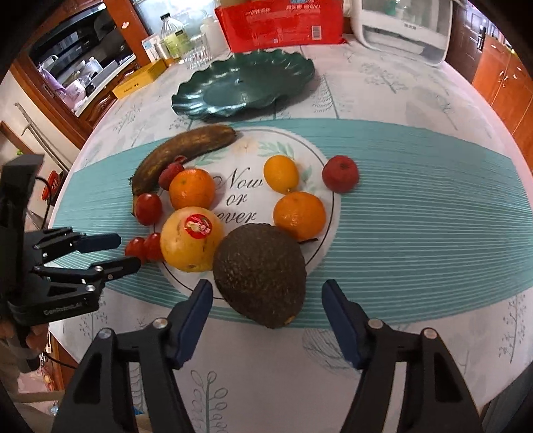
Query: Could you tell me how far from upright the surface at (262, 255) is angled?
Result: About 78°
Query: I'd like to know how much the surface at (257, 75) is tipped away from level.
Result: About 1°
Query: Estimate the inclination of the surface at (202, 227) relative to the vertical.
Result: About 47°
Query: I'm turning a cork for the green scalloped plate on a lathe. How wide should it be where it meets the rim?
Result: About 22.0 cm
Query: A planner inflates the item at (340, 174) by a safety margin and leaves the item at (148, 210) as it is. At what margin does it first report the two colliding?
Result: About 16.4 cm
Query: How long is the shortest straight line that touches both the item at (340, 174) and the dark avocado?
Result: About 6.7 cm
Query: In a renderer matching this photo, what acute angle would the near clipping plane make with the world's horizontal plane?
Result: About 27°
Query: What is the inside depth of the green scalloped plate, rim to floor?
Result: About 1.8 cm
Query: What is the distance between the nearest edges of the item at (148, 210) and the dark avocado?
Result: About 10.7 cm
